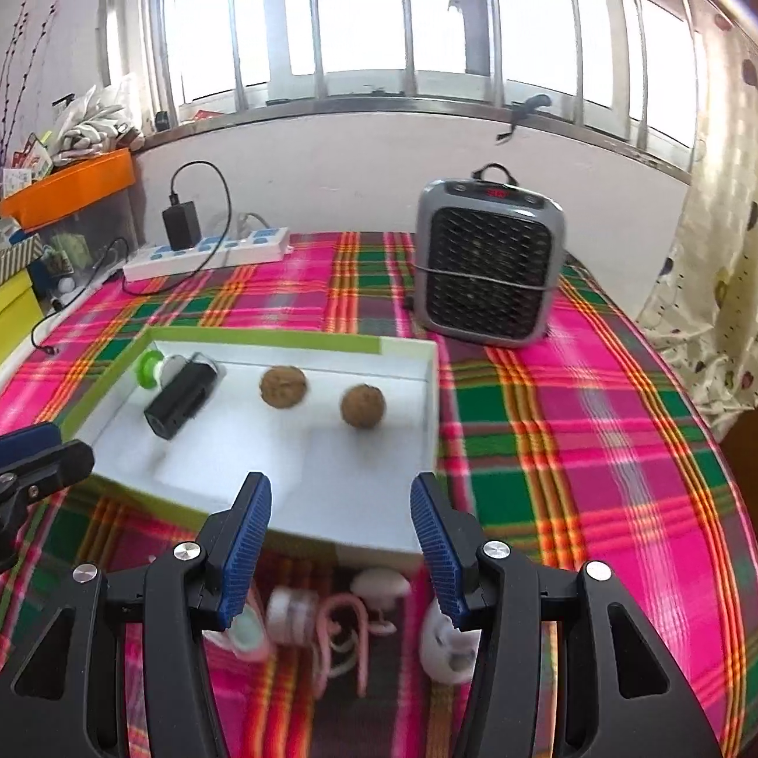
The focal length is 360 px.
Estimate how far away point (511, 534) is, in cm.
16.7
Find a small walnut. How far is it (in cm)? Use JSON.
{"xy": [283, 385], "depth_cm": 22.9}
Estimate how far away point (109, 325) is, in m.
0.364
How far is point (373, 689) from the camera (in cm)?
11.7
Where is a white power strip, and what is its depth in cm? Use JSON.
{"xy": [267, 246], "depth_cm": 43.2}
